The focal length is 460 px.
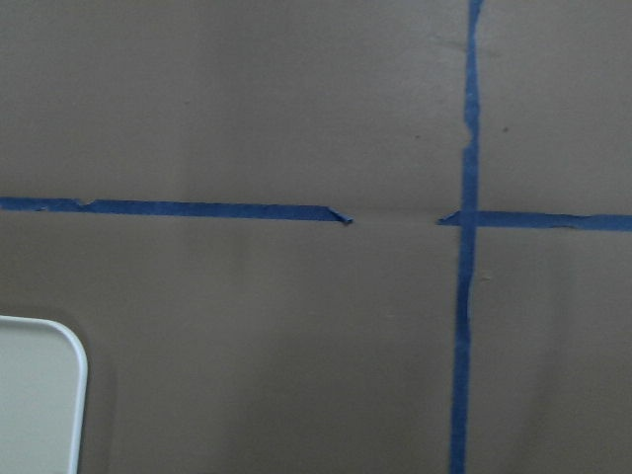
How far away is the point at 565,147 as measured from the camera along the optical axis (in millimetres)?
287

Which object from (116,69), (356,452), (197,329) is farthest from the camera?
(116,69)

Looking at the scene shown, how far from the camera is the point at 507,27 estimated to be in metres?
0.30

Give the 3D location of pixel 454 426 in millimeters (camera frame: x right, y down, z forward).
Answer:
(85, 118, 283)

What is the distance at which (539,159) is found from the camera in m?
0.29

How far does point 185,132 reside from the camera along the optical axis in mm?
324

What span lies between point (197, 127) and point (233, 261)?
0.10 m

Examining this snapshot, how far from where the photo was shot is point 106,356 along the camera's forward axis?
1.045ft

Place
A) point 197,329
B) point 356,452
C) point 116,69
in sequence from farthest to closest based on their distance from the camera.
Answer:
point 116,69 > point 197,329 > point 356,452

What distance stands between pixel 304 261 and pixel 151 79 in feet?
0.57

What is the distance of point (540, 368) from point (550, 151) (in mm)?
135

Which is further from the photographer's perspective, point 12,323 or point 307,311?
point 12,323

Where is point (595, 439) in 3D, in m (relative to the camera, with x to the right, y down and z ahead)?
(0.167, 0.122, 0.272)

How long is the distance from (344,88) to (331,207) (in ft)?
0.27

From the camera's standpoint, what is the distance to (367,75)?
308 millimetres

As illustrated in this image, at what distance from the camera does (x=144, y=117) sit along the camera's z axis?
329 millimetres

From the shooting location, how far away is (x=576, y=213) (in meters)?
0.28

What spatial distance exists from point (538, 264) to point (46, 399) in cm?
34.3

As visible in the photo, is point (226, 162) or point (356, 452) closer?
point (356, 452)

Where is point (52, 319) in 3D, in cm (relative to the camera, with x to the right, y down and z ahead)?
(-18.9, 6.0, 32.7)

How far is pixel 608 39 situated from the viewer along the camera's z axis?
0.29 meters

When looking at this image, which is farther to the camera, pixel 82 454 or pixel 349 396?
pixel 82 454

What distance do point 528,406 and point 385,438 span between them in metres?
0.09
